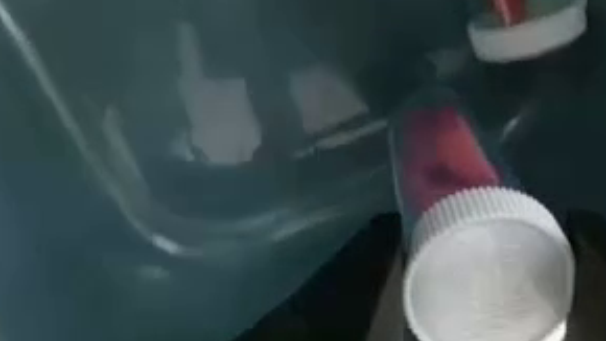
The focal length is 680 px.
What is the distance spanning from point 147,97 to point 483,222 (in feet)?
0.31

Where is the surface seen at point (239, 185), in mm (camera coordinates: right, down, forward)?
(-15, 3, 173)

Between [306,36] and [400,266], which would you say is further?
[306,36]

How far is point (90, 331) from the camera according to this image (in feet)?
0.49

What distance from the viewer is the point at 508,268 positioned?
97mm

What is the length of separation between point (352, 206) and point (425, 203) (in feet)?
0.21

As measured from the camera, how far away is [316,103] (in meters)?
0.17

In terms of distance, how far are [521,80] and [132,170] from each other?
0.315 feet

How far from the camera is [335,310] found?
0.07 m

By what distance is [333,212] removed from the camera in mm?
176

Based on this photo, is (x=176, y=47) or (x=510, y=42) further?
(x=176, y=47)

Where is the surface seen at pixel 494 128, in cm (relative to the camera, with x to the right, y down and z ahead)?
(4.9, -1.1, 16.9)

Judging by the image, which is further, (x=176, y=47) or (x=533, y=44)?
(x=176, y=47)

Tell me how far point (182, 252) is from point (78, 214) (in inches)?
1.05

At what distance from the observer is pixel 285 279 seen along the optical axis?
0.17 metres

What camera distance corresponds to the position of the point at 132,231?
0.17m

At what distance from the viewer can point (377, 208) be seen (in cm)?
17.3

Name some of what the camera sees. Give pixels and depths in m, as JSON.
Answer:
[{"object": "white-capped medicine bottle", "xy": [479, 262], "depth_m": 0.097}]
